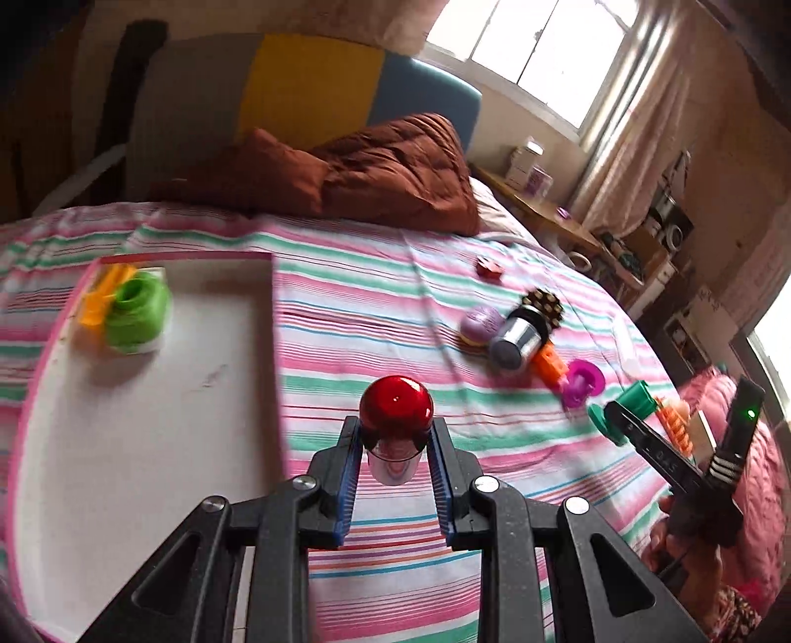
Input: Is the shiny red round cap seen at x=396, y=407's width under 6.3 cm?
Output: Yes.
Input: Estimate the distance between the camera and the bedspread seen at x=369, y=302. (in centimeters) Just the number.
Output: 29.5
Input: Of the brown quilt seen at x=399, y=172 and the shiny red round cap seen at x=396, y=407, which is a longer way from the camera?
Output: brown quilt
